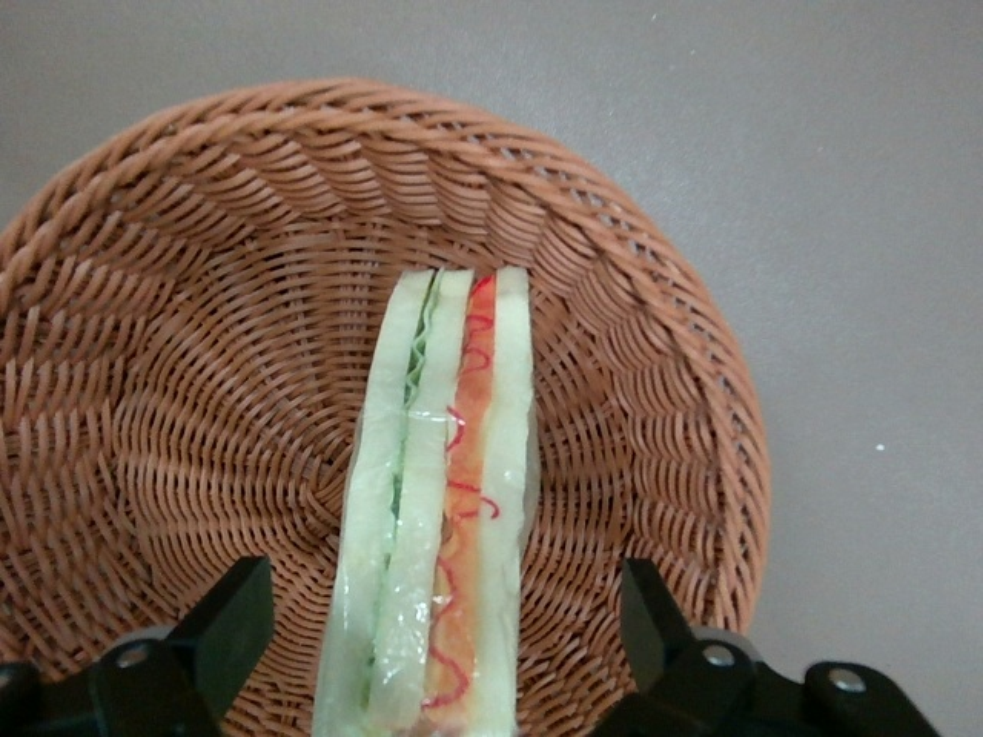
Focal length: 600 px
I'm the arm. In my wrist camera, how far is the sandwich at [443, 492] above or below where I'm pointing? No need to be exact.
up by 0.02 m
